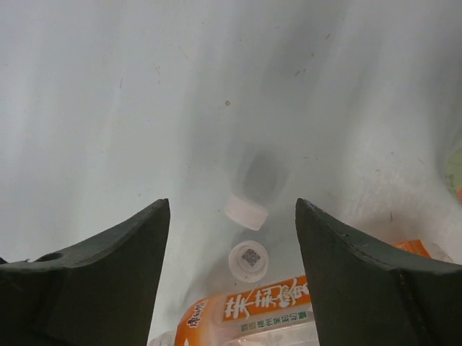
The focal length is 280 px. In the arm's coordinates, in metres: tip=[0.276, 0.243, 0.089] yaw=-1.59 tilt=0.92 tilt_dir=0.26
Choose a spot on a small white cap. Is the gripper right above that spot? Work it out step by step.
Small white cap: pixel (249, 259)
Going straight down, the gripper lands at: (265, 194)
Error right in the image ≈ -0.013 m
Error up in the image ≈ -0.052 m
Image right, in the arm's axes = (cos(yaw), sin(yaw)) = (cos(-1.59), sin(-1.59)) = (-0.019, -1.000)
Image up, in the arm's axes = (-sin(yaw), cos(yaw)) = (1.000, -0.019)
Move = error right × image right + error up × image up = -0.013 × (-0.019, -1.000) + (-0.052) × (1.000, -0.019) = (-0.052, 0.014) m
Target = tip + move = (0.276, 0.243) + (-0.052, 0.014) = (0.224, 0.257) m
Distance to move = √((-0.052)² + 0.014²) = 0.054 m
Lined up (within 0.02 m)? 0.054 ≥ 0.02, so no
